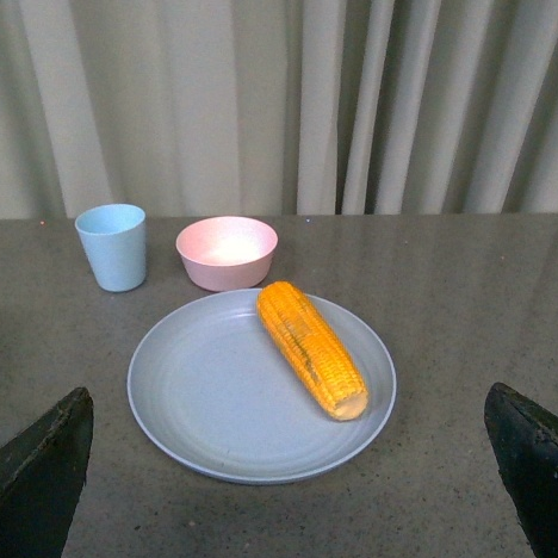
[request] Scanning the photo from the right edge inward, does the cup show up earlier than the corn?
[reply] No.
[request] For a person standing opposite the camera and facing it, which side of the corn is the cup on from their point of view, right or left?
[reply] Right.
